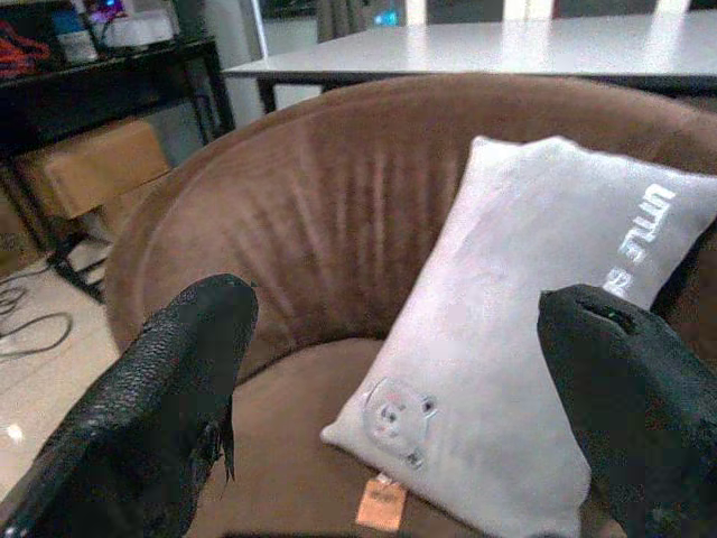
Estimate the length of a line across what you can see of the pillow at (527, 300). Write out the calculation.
Real size ≈ 38.2 cm
Opposite edges: (440, 506), (592, 151)
Size in the image = √((592 - 440)² + (506 - 151)²) = 386 px
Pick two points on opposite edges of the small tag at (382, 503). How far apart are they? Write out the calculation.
Real size ≈ 4.3 cm
Opposite edges: (362, 498), (402, 508)
Size in the image = √((402 - 362)² + (508 - 498)²) = 41 px
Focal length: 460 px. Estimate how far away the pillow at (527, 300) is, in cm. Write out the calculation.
Distance from the camera = focal length × real size / size in the image = 460 × 38.2 / 386 = 45.5 cm
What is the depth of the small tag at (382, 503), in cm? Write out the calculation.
Distance from the camera = focal length × real size / size in the image = 460 × 4.3 / 41 = 48.2 cm
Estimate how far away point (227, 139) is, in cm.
66.2
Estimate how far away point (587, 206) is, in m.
0.44
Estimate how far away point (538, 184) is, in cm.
46.8
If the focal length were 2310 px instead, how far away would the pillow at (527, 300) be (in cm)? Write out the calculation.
Distance from the camera = focal length × real size / size in the image = 2310 × 38.2 / 386 = 228.6 cm
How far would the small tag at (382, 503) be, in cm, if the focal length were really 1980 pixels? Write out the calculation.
Distance from the camera = focal length × real size / size in the image = 1980 × 4.3 / 41 = 207.7 cm
